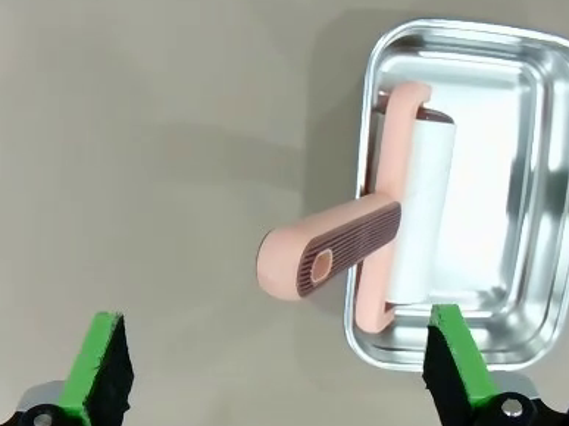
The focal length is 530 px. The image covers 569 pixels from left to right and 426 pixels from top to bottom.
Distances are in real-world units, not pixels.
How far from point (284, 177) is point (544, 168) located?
15.9 centimetres

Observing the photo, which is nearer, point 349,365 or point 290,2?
point 290,2

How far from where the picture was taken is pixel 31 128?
31.5 cm

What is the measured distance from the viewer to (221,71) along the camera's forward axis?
30.3 cm

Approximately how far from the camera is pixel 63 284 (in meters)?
0.337

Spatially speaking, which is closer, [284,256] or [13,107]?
[284,256]

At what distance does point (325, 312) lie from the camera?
1.097ft

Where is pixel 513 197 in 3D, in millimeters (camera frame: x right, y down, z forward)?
(143, -8, 313)

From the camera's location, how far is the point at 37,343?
349 mm

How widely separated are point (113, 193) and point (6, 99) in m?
0.097

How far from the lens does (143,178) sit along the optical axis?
319mm

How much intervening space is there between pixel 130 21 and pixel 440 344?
0.263 metres

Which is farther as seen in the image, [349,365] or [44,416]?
[349,365]

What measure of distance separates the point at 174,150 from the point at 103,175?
0.049m

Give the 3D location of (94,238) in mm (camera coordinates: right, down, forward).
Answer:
(-121, 18, 329)

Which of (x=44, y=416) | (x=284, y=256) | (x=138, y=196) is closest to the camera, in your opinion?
(x=44, y=416)

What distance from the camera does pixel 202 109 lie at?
309 millimetres

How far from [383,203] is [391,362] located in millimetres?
98

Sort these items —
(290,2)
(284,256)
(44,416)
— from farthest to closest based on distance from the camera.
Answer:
(290,2) > (284,256) > (44,416)

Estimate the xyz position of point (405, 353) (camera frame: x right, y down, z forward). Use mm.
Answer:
(68, 80, 290)

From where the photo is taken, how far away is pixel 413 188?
264 mm

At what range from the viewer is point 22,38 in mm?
302

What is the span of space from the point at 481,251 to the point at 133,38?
0.252 meters
